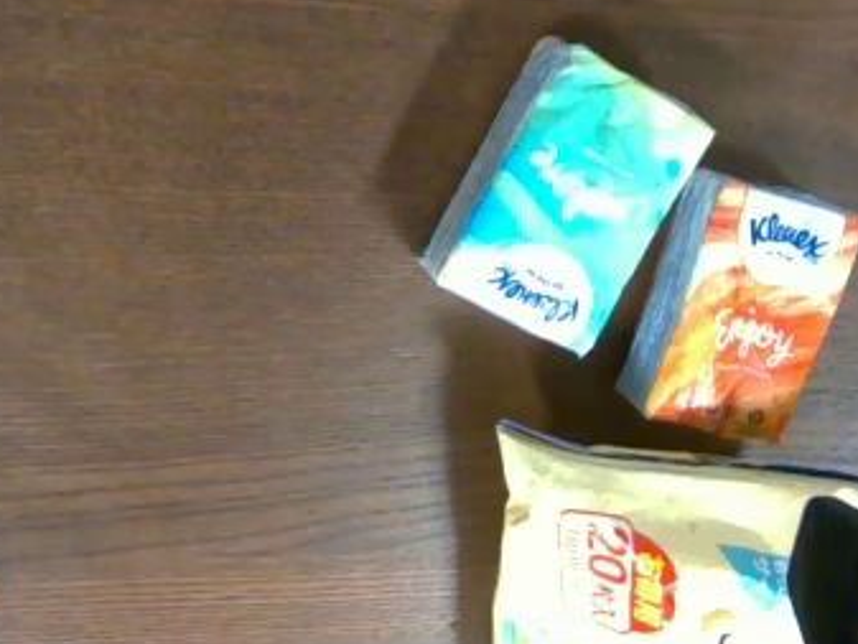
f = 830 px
To grasp the teal tissue pack at (597, 141), the jaws have to slide right.
The lateral shift required before the jaws line up with the orange Kleenex pack at (759, 253) is 10.6 cm to the right.
The approach depth from the fingertips to the teal tissue pack at (597, 141) is about 14.2 cm.
Counting only the direction the gripper points, the orange Kleenex pack at (759, 253) is ahead of the jaw tips by 14.2 cm.
